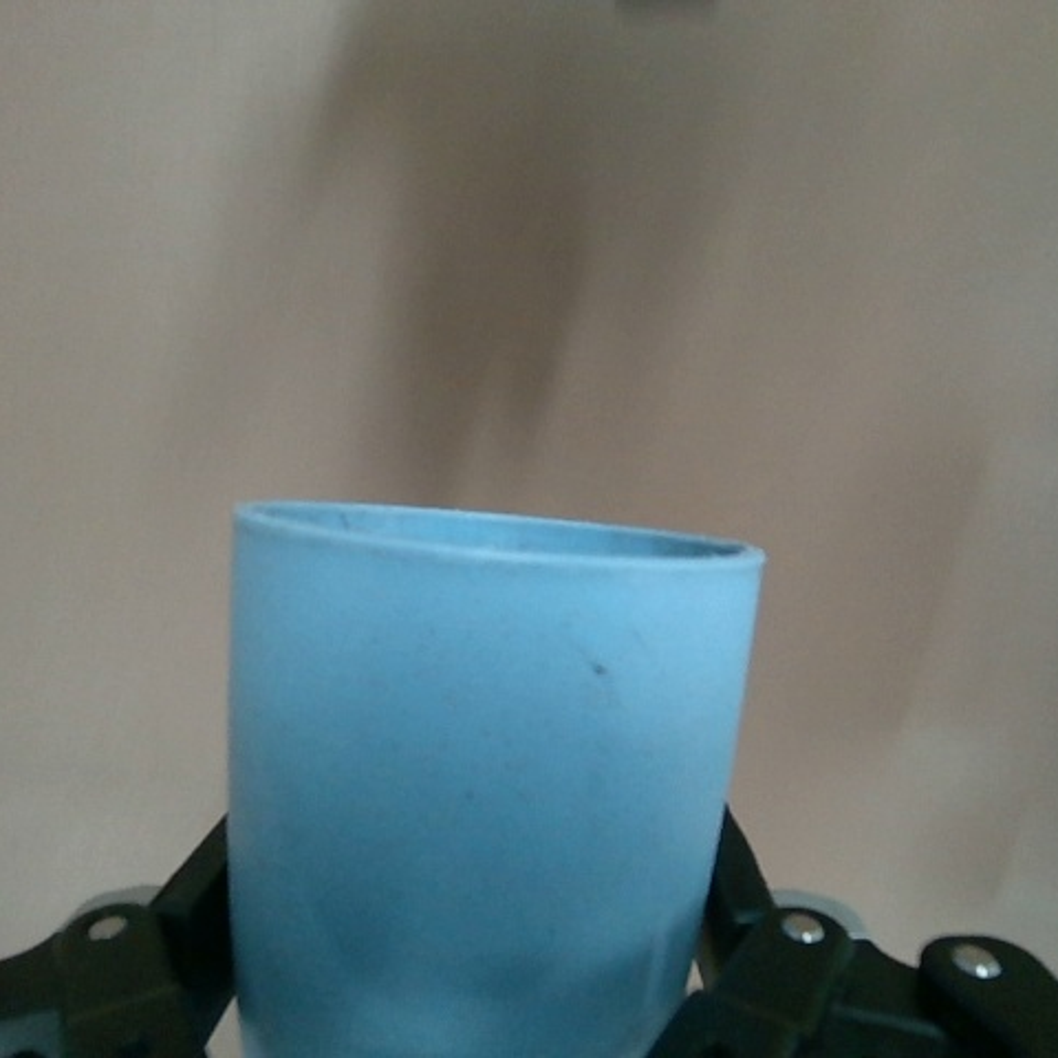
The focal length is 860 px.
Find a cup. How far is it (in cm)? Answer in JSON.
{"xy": [486, 706], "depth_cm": 11.1}
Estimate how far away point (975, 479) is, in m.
0.504
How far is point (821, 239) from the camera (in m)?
0.466
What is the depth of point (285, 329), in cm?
41.0
